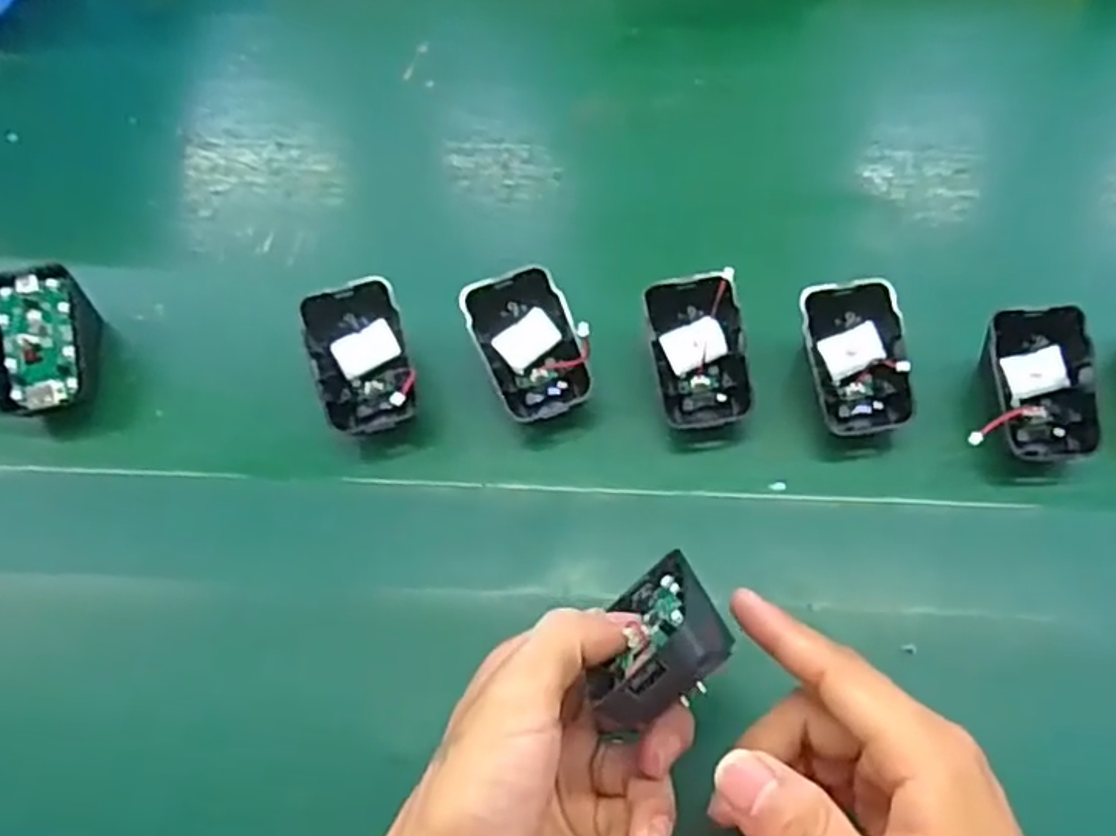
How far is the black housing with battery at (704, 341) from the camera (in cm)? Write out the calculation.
Edge pixels: (687, 277), (711, 432)
True span ≈ 7.3 cm
Span in the image = √((711 - 687)² + (432 - 277)²) = 157 px
Focal length ≈ 860 px
Depth = focal length · true span / span in the image = 860 · 7.3 / 157 = 40.0 cm
